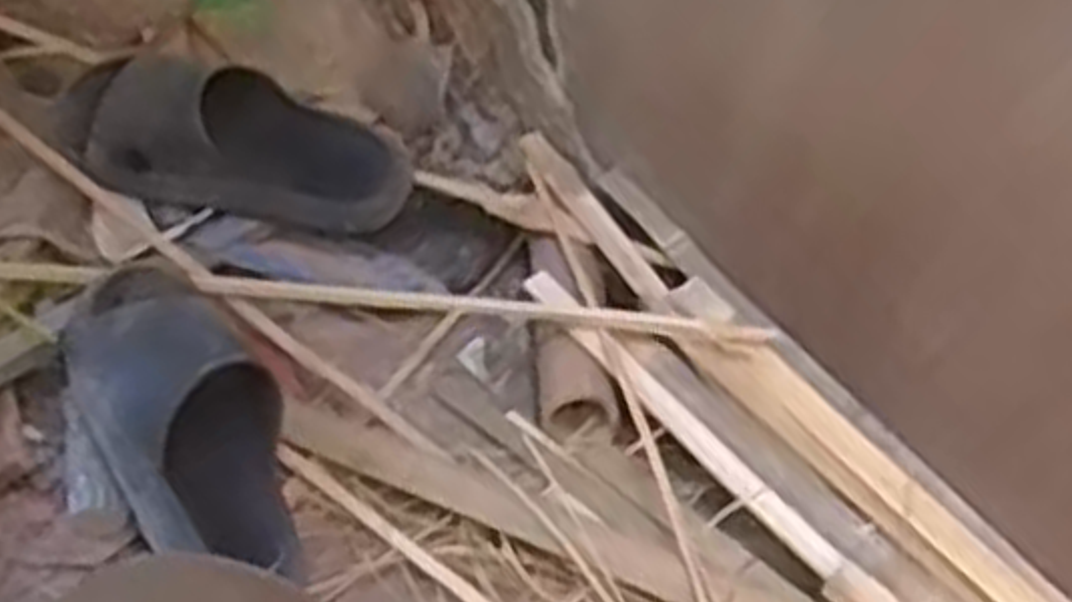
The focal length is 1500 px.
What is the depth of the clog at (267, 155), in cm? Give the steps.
Endpoints: (89, 119), (413, 178)
True size ≈ 25.7 cm
Size in pixels = √((413 - 89)² + (178 - 119)²) = 329 px
Depth = focal length × true size / size in pixels = 1500 × 25.7 / 329 = 117.2 cm
